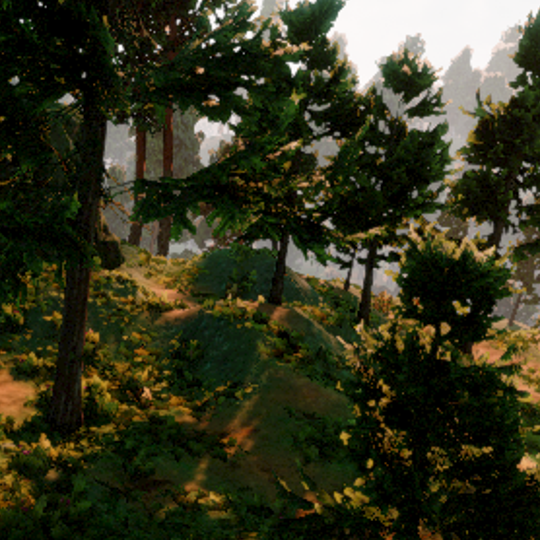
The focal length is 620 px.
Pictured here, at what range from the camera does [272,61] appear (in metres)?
9.41

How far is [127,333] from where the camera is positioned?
12395mm

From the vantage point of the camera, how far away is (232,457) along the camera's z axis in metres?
8.99

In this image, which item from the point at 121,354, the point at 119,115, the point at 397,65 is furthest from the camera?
the point at 119,115

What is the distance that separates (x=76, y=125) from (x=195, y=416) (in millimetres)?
9451

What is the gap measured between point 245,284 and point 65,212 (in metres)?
12.9

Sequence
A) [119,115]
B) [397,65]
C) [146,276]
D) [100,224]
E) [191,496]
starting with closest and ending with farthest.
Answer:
[191,496]
[397,65]
[100,224]
[146,276]
[119,115]

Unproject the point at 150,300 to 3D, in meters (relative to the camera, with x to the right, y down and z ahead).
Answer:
(-2.73, 0.69, 13.60)

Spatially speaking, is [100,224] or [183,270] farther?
[183,270]

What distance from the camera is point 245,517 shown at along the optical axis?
737cm

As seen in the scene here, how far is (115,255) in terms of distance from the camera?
56.0ft

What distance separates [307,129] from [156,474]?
286 inches

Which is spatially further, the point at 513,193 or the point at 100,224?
the point at 513,193

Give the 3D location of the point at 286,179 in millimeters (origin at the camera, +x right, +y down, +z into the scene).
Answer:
(113, -972, 7165)

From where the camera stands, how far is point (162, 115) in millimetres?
8396

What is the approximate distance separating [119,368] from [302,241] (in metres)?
5.41

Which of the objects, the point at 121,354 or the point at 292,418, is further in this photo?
the point at 121,354

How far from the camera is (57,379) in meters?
8.68

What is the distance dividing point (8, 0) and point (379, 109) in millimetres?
10894

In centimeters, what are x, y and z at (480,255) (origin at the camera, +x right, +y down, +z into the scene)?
(146, -8, 490)

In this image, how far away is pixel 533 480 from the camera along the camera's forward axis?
5064mm

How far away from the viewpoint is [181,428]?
952 centimetres

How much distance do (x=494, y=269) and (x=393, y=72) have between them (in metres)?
11.1
